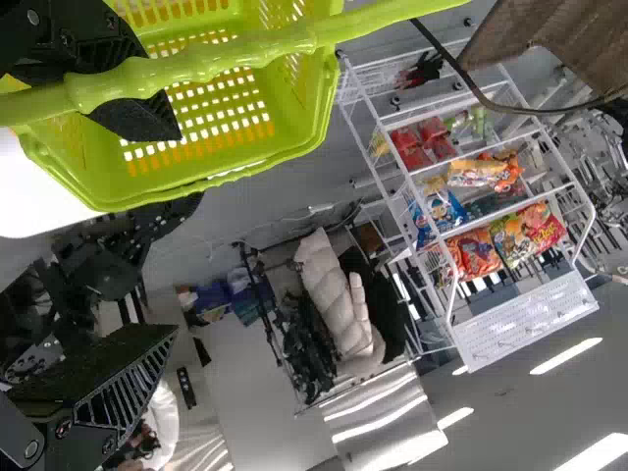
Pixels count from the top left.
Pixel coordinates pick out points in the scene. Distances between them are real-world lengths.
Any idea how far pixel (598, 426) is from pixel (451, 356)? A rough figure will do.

That's roughly 4829 mm.

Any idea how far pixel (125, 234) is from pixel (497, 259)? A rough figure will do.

That's roughly 1610 mm.

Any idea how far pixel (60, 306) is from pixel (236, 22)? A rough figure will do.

That's roughly 383 mm.

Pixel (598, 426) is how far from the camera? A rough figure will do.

Depth: 3589 mm.

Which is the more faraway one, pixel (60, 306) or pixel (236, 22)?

I'd go with pixel (236, 22).

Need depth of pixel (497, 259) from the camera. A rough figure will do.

Looks like 1677 mm.

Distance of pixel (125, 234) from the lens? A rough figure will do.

That's 433 mm.

